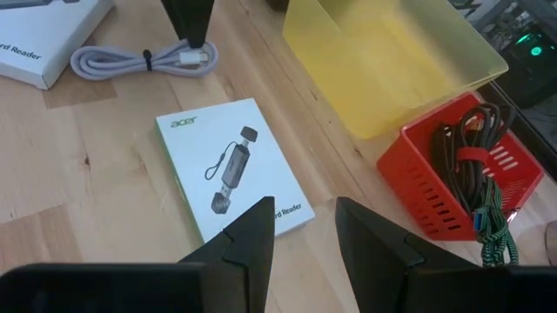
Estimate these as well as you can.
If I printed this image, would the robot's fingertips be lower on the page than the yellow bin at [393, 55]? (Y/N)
Y
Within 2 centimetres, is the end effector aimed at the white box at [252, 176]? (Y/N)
N
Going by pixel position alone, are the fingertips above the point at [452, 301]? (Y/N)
Y
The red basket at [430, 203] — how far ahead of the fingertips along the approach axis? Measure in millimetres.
approximately 118 millimetres
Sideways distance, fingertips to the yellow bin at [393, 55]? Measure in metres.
right: 0.154 metres
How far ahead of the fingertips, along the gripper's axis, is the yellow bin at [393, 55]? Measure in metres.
approximately 0.337 metres
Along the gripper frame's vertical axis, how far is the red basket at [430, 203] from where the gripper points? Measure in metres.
down: 0.066 metres
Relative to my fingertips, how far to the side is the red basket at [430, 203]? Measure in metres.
right: 0.119 metres
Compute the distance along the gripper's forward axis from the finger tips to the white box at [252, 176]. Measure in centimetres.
approximately 9.7 centimetres
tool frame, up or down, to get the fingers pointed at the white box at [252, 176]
down
